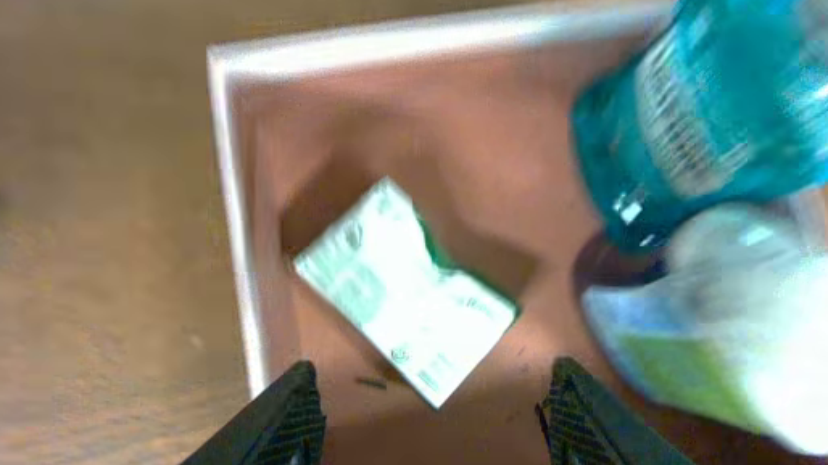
Which direction, right or left, in the image should the pale bottle at (745, 332) be carried to place it onto the small white-and-green packet at (403, 290)? left
Plotting raw top-origin pixel (x, y) centers on a standard y-up chart, which point sits nearer the chart's bottom, the blue bottle at (728, 103) or the small white-and-green packet at (403, 290)? the blue bottle
Would the blue bottle at (728, 103) mostly fit inside a crop of the image's left half? no
Suppose the picture is mirrored left-to-right. Is the pale bottle at (745, 332) then to the right or left of the small white-and-green packet at (403, 290)? left
